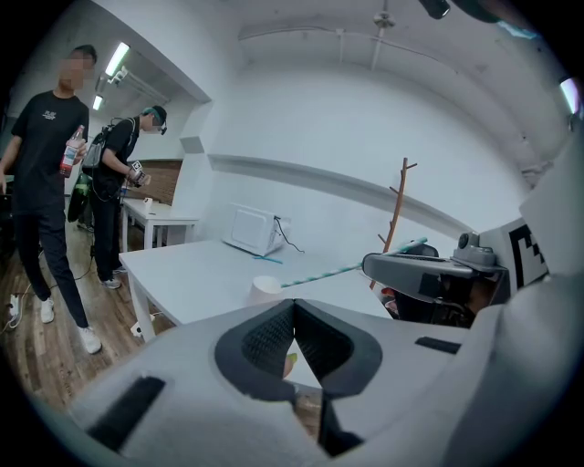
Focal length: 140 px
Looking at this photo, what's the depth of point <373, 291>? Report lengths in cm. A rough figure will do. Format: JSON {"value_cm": 111}
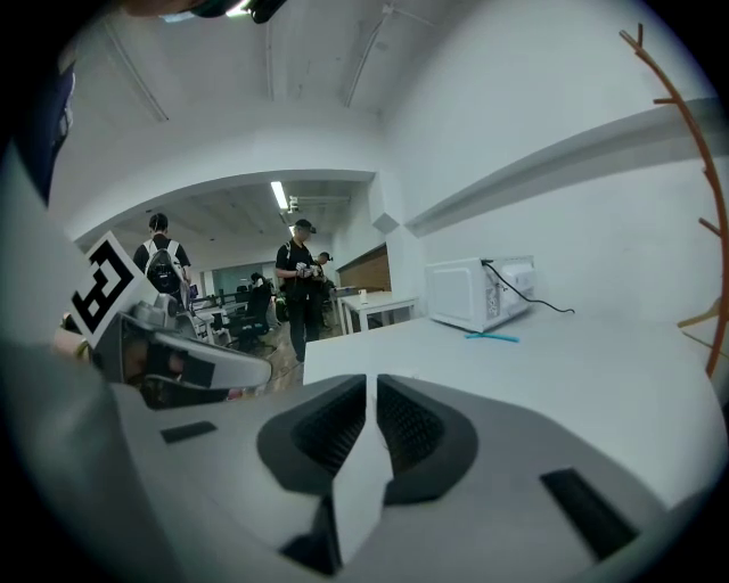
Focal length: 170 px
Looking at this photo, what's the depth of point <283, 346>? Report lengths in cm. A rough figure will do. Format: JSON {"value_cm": 262}
